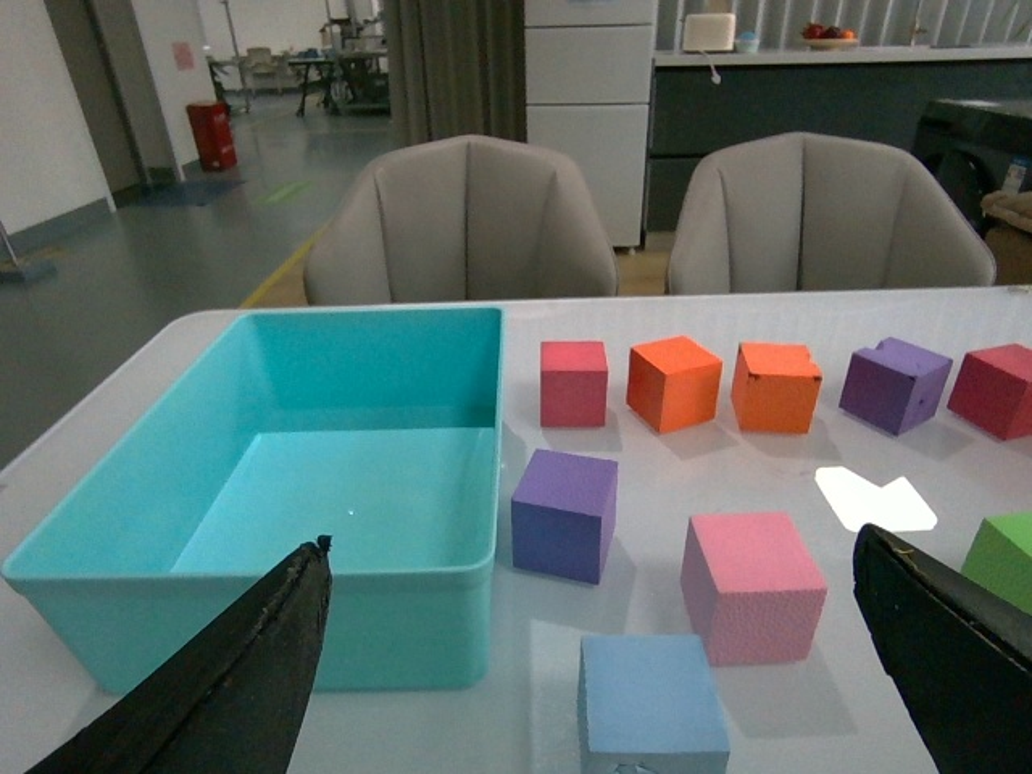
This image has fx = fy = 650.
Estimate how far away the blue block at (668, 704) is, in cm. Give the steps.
Actual size: about 6.2 cm
Endpoints: (578, 704), (718, 704)
Size in the image = 718 - 578 = 140 px
Distance from the camera = focal length * actual size / size in the image = 650 * 6.2 / 140 = 28.8 cm
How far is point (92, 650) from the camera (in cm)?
33.6
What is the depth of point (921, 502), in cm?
49.3
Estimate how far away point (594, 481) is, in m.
0.421
